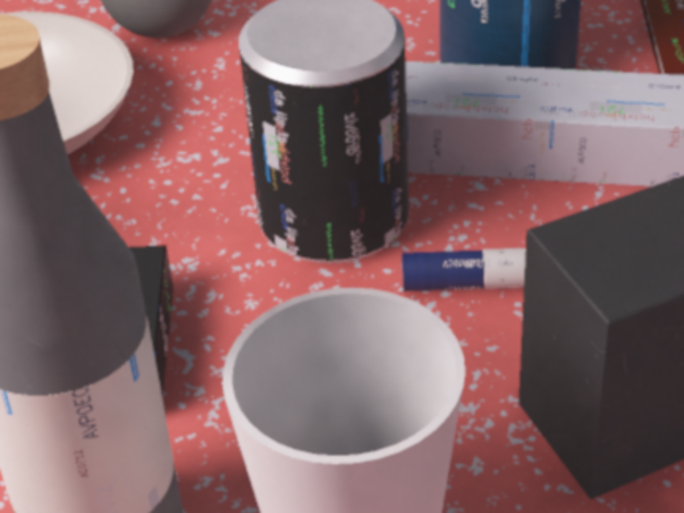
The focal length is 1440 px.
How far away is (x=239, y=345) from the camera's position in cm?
49.6

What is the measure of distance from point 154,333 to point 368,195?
0.384 ft

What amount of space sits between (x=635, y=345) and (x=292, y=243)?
0.210 m

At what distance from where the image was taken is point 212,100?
0.795 meters

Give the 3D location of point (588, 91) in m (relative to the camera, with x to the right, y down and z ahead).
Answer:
(0.124, -0.084, 0.722)

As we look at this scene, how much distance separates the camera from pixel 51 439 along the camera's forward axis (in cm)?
49.2

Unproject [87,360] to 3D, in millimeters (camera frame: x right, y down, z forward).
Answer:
(-81, 33, 473)

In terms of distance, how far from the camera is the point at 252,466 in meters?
0.484

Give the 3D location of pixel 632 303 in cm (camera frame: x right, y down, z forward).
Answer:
(10.5, 1.7, 51.7)

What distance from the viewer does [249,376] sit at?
0.504 metres

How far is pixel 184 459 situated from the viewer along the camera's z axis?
23.81 inches

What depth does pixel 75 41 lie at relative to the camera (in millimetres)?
803

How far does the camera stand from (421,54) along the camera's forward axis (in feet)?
2.691

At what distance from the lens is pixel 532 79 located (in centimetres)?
73.1
